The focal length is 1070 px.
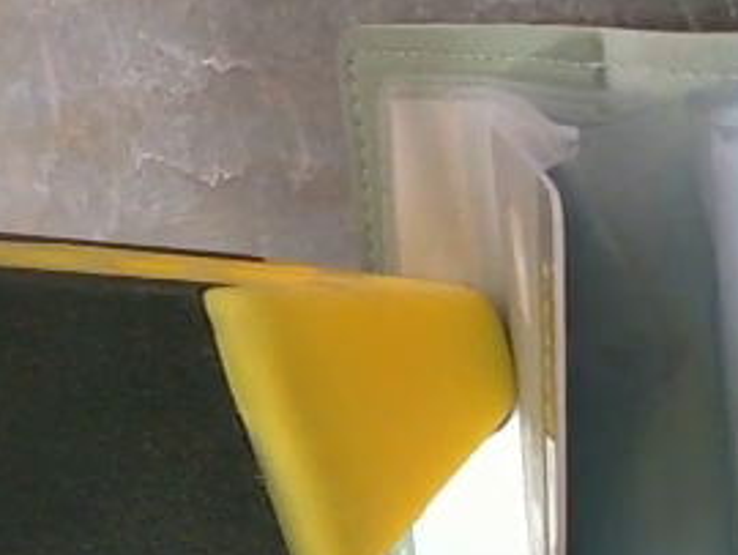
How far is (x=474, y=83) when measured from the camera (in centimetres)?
13.0

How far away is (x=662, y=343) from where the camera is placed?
0.348 feet

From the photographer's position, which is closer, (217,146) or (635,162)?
(635,162)

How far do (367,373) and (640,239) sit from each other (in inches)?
1.24

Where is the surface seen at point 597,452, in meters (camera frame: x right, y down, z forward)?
(0.025, 0.019, 0.115)

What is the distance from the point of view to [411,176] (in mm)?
149

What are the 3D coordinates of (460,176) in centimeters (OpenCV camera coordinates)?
(1.2, -1.3, 13.6)

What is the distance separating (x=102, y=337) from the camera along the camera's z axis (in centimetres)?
10.4

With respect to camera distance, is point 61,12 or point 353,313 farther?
point 61,12

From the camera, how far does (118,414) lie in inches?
4.11

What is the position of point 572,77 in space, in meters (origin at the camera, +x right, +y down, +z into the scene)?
(0.022, -0.021, 0.113)

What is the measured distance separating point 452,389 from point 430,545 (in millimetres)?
44

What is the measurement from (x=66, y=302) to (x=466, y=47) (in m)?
0.06

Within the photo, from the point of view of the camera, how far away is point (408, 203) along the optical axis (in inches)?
5.95

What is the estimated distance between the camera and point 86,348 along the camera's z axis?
0.10 m

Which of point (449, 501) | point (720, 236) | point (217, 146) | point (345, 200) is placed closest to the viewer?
point (720, 236)

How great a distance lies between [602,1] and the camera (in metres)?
0.11

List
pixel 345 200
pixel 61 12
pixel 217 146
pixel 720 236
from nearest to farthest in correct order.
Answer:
pixel 720 236 → pixel 345 200 → pixel 217 146 → pixel 61 12

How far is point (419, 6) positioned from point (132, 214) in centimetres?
15.9

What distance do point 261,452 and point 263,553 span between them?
0.033 ft

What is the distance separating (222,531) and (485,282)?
4.7 cm

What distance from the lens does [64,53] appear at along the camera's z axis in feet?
0.98

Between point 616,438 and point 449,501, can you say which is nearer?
point 616,438
